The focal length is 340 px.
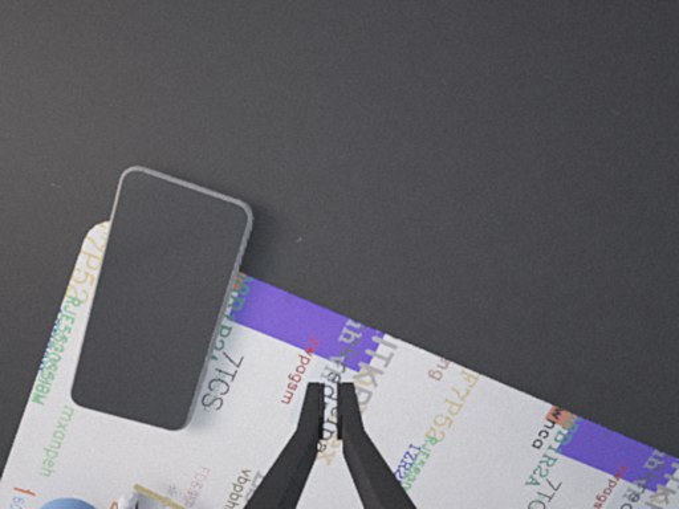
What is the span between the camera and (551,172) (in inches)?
7.84

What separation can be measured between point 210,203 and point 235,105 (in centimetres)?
5.4

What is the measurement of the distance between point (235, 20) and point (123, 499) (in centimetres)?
28.7

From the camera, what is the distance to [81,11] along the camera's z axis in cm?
17.1

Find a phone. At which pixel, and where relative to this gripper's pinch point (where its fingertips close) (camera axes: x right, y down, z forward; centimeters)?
(159, 298), offset (-9.6, -3.6, 4.1)

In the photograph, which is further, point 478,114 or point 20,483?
point 20,483

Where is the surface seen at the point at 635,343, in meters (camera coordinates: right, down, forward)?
(0.193, 0.058, 0.223)

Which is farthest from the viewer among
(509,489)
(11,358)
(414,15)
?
(509,489)

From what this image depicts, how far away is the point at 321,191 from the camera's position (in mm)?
194

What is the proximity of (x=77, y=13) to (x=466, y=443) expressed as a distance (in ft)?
1.090

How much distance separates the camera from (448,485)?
9.26 inches

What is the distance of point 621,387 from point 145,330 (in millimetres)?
303

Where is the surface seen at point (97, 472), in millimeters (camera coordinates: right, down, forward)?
(-154, 139, 219)

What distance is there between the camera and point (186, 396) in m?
0.204

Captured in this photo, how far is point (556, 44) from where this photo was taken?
186mm

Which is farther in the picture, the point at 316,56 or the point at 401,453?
the point at 401,453

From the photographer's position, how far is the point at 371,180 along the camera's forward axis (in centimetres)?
19.5

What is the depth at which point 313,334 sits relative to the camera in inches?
8.24
